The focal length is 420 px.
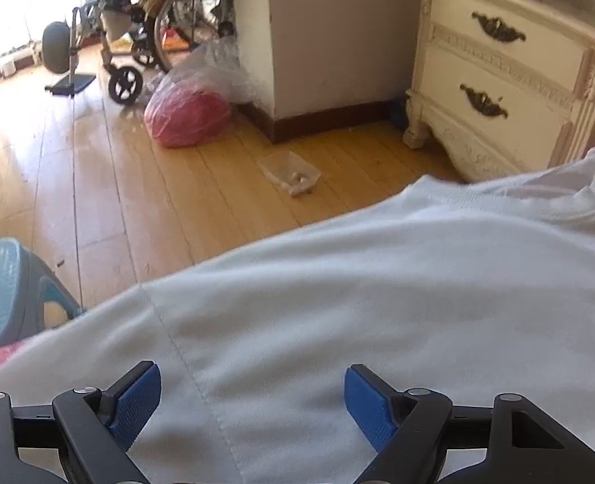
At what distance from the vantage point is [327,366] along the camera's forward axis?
0.168 metres

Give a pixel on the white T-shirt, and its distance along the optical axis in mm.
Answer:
[391, 308], 190 mm

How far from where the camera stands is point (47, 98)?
64.21 inches

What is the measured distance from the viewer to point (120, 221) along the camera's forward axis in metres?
0.994

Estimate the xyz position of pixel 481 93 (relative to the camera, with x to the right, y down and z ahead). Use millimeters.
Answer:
(435, -350, 871)

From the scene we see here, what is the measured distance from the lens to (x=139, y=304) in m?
0.185

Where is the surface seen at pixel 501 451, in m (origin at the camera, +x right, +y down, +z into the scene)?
(0.042, 0.040, 0.068)

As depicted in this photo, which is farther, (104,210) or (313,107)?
(313,107)

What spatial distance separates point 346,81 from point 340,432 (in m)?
1.202

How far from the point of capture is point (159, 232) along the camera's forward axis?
3.155 feet

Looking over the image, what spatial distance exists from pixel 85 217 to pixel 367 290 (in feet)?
3.304

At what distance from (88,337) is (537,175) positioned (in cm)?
31.8

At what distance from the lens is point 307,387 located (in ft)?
0.528

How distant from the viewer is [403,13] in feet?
3.642

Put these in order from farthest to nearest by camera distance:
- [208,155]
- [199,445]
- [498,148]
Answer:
[208,155]
[498,148]
[199,445]

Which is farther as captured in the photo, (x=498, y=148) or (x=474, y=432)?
(x=498, y=148)

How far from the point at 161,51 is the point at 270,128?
516 millimetres

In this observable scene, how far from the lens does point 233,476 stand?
13.1cm
